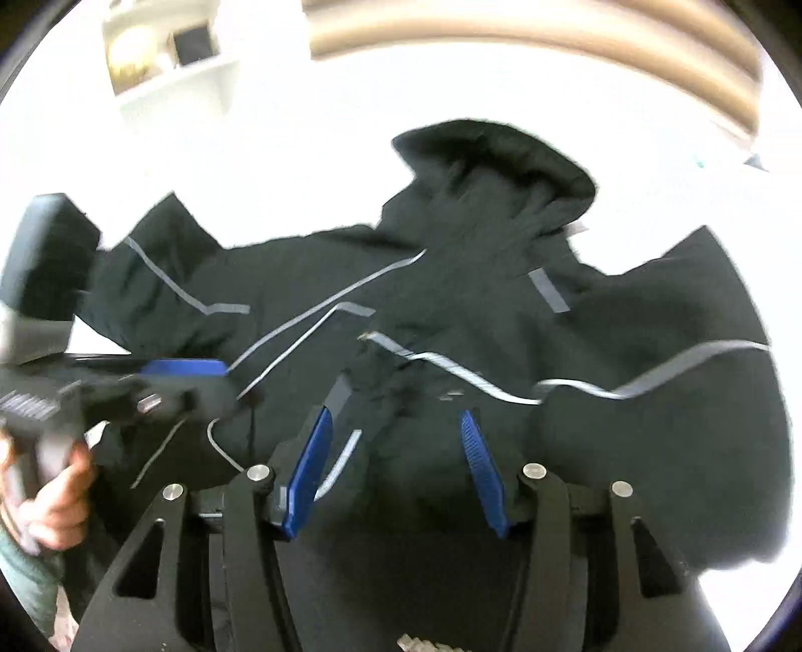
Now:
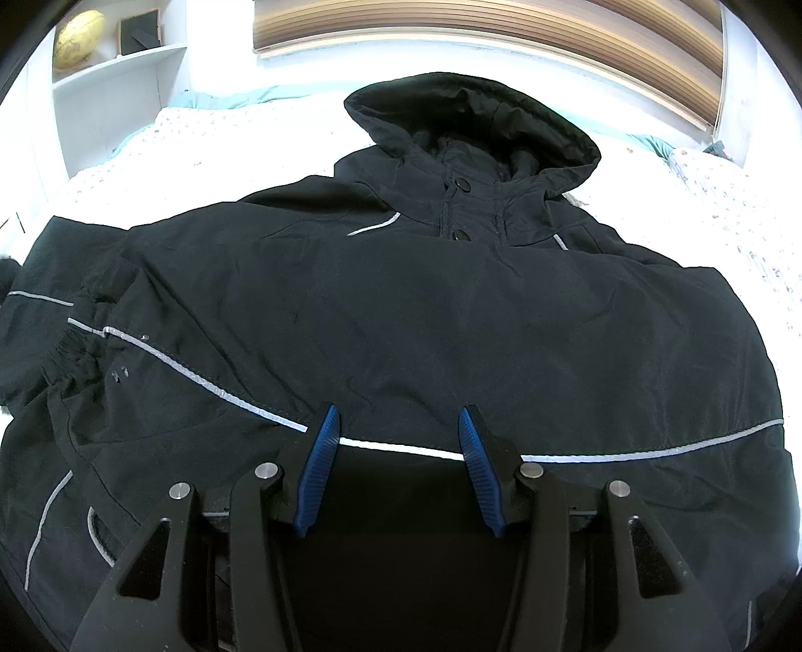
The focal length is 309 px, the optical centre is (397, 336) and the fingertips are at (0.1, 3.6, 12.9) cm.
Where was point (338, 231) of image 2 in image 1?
[377, 264]
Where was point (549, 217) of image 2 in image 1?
[537, 253]
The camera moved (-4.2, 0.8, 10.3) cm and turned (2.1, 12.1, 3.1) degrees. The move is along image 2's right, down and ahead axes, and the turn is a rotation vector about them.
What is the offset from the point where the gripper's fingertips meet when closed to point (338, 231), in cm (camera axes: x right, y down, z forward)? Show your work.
In image 1: (377, 264)
Lens distortion: too large to triangulate
Estimated depth ≈ 18.4 cm
Right of the camera ≈ -3.7 cm
Down from the camera ≈ -6.6 cm
From the fingertips = (right, down, depth) − fingertips = (-3.7, -6.6, 18.4) − (0.1, 3.6, 12.9) = (-3.8, -10.2, 5.5) cm
Between the fingers? no
